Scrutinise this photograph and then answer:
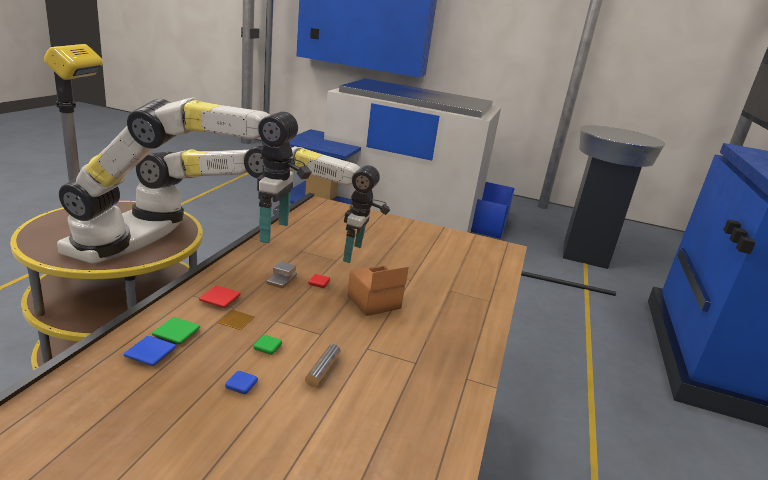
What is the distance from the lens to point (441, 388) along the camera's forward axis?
136.7cm

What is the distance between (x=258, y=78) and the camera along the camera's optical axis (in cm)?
615.8

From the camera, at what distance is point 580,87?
5140 mm

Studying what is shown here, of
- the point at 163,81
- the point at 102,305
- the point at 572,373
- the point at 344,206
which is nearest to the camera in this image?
the point at 102,305

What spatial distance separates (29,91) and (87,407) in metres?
7.23

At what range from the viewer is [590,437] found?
249.0 cm

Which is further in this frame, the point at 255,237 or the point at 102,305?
the point at 255,237

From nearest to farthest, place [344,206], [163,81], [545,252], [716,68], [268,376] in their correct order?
[268,376] < [344,206] < [545,252] < [716,68] < [163,81]

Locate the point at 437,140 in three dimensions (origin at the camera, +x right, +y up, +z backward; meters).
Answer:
(0.411, 0.764, -4.125)

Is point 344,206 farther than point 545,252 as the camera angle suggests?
No

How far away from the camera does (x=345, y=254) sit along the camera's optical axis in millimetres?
1745

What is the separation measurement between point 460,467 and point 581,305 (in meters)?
2.77

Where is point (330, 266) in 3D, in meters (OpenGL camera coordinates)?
(-0.189, -0.093, -1.894)

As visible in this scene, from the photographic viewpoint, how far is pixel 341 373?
137.2 centimetres

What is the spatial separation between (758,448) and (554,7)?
3962mm

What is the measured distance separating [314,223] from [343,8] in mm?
3802

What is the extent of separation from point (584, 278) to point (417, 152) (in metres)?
1.59

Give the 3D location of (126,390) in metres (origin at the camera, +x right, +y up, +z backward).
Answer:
(-0.587, -0.343, -1.225)

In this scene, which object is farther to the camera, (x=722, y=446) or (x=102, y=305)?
(x=722, y=446)

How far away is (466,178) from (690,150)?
2.43 m

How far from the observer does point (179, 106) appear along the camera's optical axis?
1.29 meters

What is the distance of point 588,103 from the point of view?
516.8 cm

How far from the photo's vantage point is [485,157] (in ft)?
14.09
